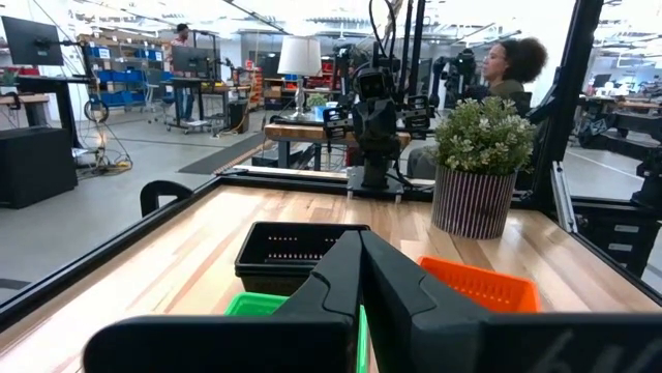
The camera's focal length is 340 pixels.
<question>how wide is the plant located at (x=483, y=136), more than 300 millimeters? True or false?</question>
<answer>false</answer>
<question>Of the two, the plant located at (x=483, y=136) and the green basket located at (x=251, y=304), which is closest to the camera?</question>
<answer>green basket</answer>
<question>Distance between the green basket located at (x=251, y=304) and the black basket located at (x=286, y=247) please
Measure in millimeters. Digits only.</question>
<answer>148</answer>
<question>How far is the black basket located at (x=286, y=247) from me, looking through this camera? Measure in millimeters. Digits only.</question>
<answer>450</answer>
